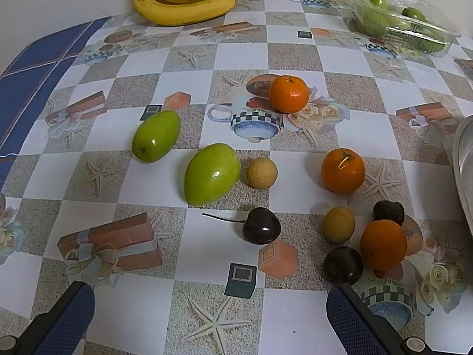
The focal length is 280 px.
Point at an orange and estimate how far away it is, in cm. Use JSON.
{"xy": [384, 243], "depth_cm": 16.0}
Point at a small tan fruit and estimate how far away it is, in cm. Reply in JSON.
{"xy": [262, 171], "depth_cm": 21.3}
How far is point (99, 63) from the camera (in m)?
0.37
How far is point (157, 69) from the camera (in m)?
0.33
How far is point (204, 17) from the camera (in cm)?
37.3
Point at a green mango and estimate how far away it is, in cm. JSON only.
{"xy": [156, 136], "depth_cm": 23.4}
